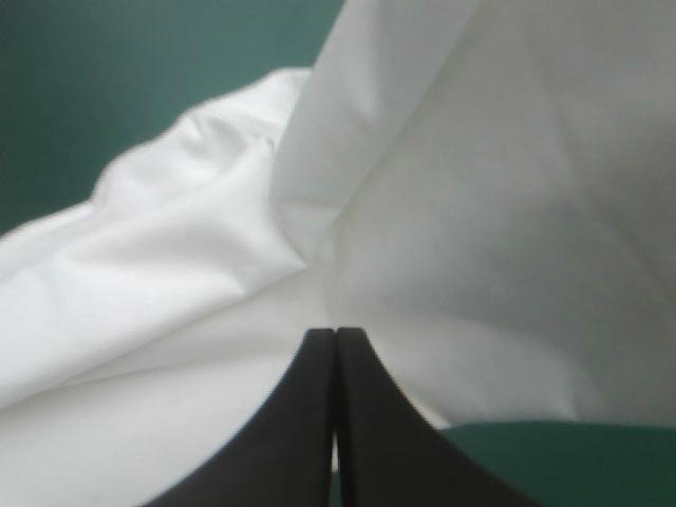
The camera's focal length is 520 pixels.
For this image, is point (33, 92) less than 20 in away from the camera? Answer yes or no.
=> yes
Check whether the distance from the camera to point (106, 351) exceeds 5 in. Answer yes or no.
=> yes
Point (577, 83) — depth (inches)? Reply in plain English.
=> From where the picture was taken, point (577, 83) is about 9.1 in away.
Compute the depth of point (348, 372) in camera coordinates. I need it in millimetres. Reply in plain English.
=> Point (348, 372) appears at a camera distance of 94 mm.
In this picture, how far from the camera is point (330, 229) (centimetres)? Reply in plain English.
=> From the lens, point (330, 229) is about 23.0 cm away.
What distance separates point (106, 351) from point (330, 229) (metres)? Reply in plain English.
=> The segment joining point (106, 351) and point (330, 229) has a length of 0.101 m.
